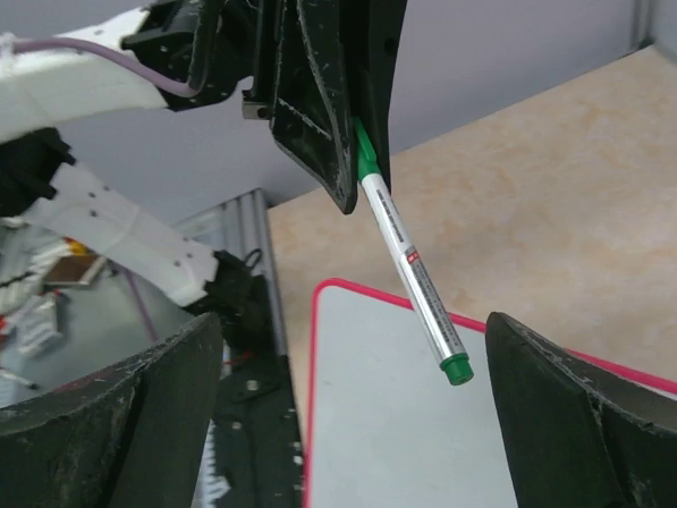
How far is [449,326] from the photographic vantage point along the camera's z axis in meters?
0.173

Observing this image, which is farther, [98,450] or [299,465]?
[299,465]

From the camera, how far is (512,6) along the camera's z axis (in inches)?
29.62

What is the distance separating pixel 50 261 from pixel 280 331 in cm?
56.9

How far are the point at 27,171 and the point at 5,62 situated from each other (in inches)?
4.17

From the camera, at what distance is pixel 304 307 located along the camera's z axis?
2.342 ft

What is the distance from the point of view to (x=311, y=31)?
224mm

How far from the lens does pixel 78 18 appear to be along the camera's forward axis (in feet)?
2.174

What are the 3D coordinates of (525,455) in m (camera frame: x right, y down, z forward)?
(0.042, 0.045, 0.106)

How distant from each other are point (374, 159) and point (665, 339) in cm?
45.5

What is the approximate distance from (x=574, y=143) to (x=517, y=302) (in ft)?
0.946

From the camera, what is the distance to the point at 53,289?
932mm

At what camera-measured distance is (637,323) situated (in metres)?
0.525

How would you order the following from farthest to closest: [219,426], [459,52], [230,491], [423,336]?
[459,52]
[219,426]
[230,491]
[423,336]

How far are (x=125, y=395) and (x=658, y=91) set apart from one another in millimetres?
868

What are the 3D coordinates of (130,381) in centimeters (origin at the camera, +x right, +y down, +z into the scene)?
(-3.7, 2.3, 9.0)

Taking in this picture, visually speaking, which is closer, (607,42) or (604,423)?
(604,423)

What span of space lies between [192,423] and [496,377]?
7.8 centimetres

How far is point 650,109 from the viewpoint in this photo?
27.60 inches

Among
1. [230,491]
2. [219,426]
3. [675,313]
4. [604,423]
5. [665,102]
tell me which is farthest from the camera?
[665,102]

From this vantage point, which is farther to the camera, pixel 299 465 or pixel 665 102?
pixel 665 102

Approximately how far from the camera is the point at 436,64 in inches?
31.46

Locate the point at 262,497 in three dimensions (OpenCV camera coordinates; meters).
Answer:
(-0.086, 0.279, 0.565)
